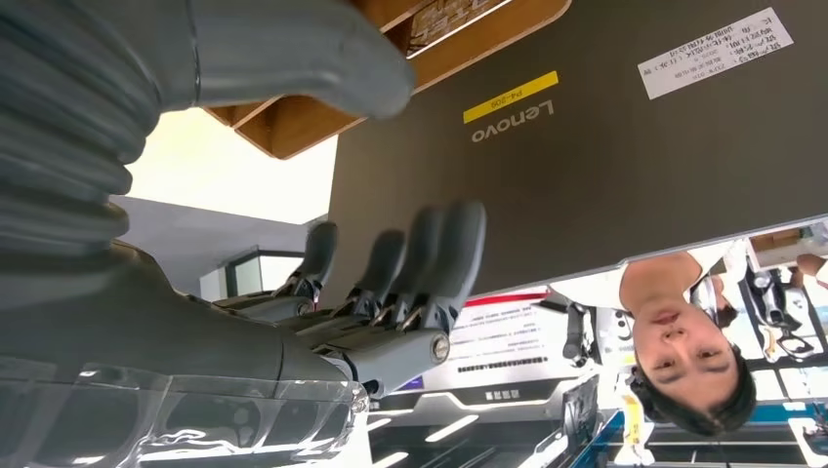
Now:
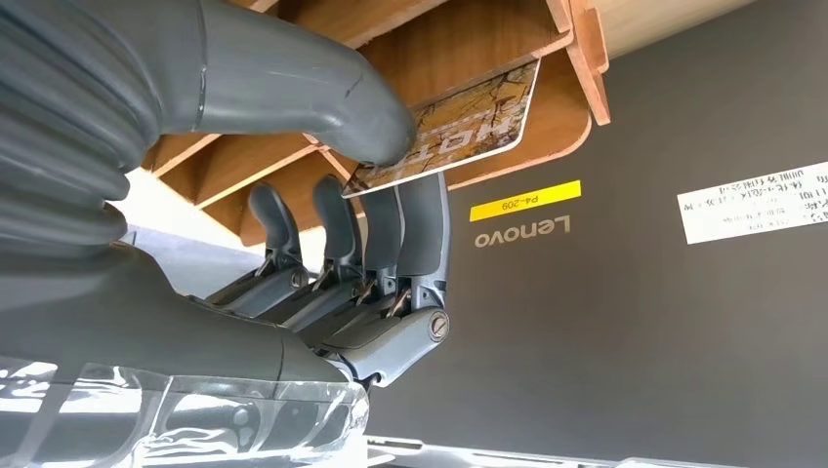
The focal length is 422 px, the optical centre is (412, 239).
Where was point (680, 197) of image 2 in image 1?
[639, 66]
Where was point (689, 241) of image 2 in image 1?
[650, 97]
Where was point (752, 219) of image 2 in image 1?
[696, 71]
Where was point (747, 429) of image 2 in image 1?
[704, 217]
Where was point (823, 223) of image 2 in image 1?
[748, 62]
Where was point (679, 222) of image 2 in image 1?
[641, 85]
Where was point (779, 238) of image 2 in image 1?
[717, 80]
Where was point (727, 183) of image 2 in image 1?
[676, 48]
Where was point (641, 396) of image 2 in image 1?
[626, 217]
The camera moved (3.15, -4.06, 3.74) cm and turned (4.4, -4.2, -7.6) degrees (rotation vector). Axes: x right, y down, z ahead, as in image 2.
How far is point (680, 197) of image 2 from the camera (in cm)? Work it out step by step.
Same point in image 1: (639, 66)
Lens distortion: small
With the camera's turn undone = (639, 66) rotated by (-4.4, 4.2, 7.6) degrees = (694, 130)
Parallax in y = 130 - 197 = -67 px
Pixels from centre = 130 - 239 = -109 px
Depth = (focal length * move down - pixels from centre * move ahead) / parallax = (422 * (-4.06) - (-109) * 3.74) / (-67) = (-1713.32 - (-407.66)) / (-67) = -1305.66 / (-67) = 19.5 cm
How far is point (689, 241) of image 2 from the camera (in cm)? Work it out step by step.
Same point in image 1: (650, 97)
Lens distortion: small
With the camera's turn undone = (650, 97) rotated by (-4.4, 4.2, 7.6) degrees = (702, 162)
Parallax in y = 162 - 241 = -79 px
Pixels from centre = 162 - 239 = -77 px
Depth = (focal length * move down - pixels from centre * move ahead) / parallax = (422 * (-4.06) - (-77) * 3.74) / (-79) = (-1713.32 - (-287.98)) / (-79) = -1425.34 / (-79) = 18.0 cm
